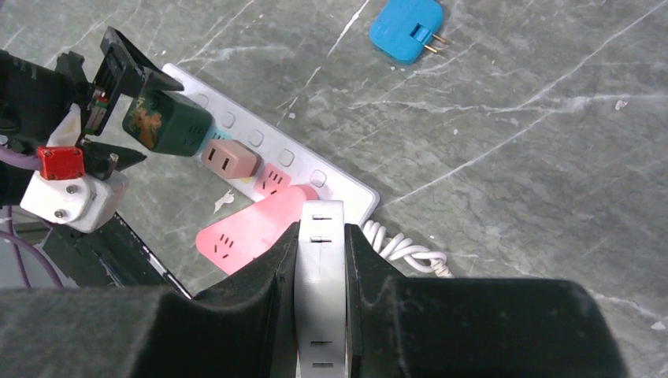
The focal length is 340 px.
Q1. Starting at the blue two-pin plug at [406, 24] and applying the offset to the power strip at [293, 165] twice, on which side of the power strip at [293, 165] do you land, right or left?
A1. Left.

Q2. Pushing it away from the image centre, which direction does the brown USB adapter at [230, 159] go: right or left?
A2. Left.

Q3. In the picture, is moving to the brown USB adapter at [230, 159] from the centre a move towards or away from the left edge?
A3. Towards.

Q4. If the arm picks up objects in order from the left of the image to the right, which does it grab first, the blue two-pin plug at [406, 24] or the power strip at [293, 165]?
A4. The power strip.

